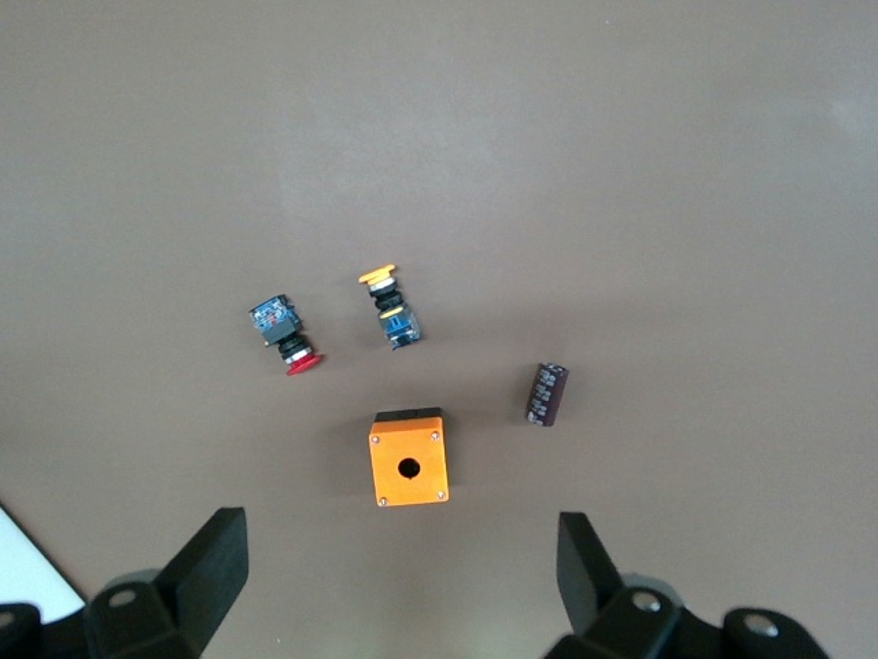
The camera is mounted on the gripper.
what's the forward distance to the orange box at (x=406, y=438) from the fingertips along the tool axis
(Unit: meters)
0.344 m
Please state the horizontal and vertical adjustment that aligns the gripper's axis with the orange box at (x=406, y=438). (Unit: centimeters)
Left: 2.1 cm; down: 8.4 cm
